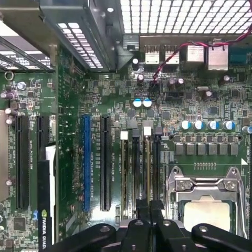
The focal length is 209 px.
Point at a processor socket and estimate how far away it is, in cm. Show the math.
Position in the image: (207, 210)
Edge pixels: (166, 201), (244, 202)
Apparent span = √((244 - 166)² + (202 - 201)²) = 78 px
Actual span ≈ 7.4 cm
Distance = focal length × actual span / apparent span = 209 × 7.4 / 78 = 19.8 cm
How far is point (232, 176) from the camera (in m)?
0.200
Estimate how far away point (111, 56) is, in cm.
17.4
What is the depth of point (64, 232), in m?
0.142
